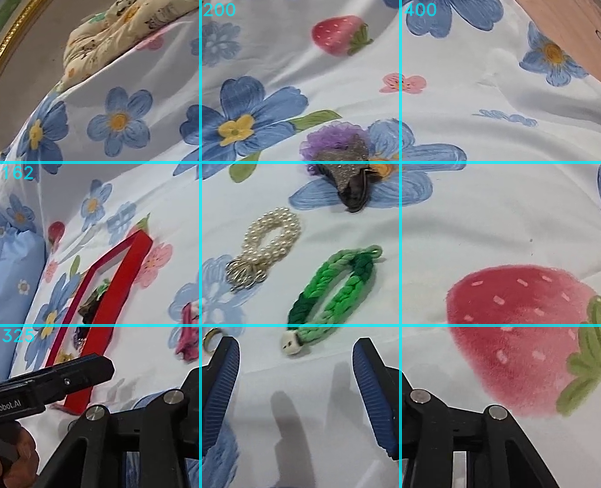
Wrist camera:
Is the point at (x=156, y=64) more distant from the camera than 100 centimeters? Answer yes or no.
no
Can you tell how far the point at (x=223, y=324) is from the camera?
21.8 centimeters
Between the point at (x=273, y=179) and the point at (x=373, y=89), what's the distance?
25.1 centimeters
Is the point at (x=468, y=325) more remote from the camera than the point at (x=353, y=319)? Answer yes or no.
no
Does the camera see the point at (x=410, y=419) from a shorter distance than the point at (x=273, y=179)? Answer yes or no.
yes
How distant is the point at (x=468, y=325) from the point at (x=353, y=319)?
7.2 centimeters
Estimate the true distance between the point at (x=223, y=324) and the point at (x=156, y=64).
57.7 centimeters
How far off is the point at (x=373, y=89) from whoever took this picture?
41.3 centimeters
